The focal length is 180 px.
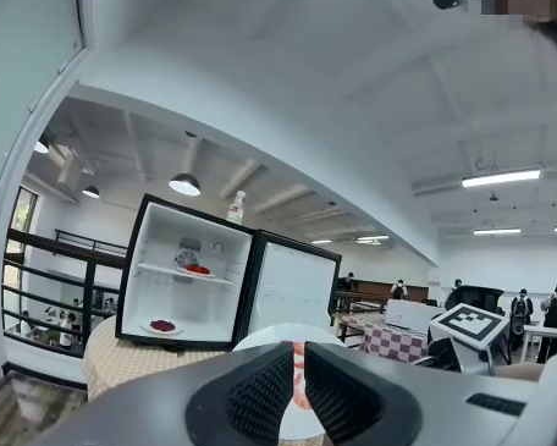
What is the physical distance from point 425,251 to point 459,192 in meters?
1.653

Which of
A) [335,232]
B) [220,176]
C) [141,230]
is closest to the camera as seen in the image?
[141,230]

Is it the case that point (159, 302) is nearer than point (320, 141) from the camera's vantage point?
Yes

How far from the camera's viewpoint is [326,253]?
792mm

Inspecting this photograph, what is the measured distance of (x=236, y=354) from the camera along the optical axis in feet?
0.263

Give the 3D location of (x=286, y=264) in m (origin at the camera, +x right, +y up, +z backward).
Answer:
(0.030, -0.162, -0.705)

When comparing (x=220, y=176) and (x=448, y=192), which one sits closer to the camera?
(x=448, y=192)

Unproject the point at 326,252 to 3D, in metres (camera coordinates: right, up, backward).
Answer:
(0.215, -0.129, -0.793)

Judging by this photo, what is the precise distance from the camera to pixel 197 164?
422.1cm

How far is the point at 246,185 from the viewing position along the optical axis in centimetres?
474.7

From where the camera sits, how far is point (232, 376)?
0.193ft

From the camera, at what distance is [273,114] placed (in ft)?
6.146

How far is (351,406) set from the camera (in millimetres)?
50

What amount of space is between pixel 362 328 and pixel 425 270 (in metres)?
4.960

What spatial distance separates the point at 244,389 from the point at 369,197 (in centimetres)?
293.5

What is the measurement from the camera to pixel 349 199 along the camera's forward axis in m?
2.327

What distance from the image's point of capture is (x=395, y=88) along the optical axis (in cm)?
194.6

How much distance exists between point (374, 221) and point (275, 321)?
8.594 feet

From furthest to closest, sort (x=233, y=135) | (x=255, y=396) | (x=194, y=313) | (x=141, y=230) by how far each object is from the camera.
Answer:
(x=233, y=135) → (x=194, y=313) → (x=141, y=230) → (x=255, y=396)

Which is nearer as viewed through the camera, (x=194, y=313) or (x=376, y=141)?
(x=194, y=313)

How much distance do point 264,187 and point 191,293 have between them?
415.6 cm

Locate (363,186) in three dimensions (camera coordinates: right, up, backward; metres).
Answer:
(1.233, 0.566, -2.549)

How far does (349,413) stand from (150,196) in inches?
26.72
